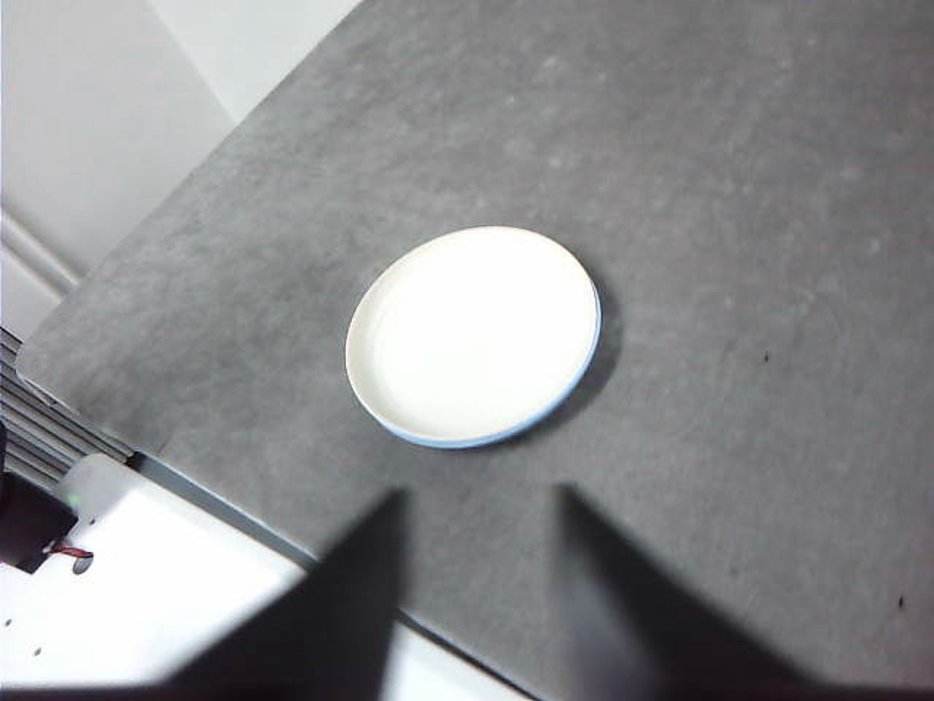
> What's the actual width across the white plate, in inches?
7.9 inches
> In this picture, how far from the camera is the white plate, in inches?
21.0 inches
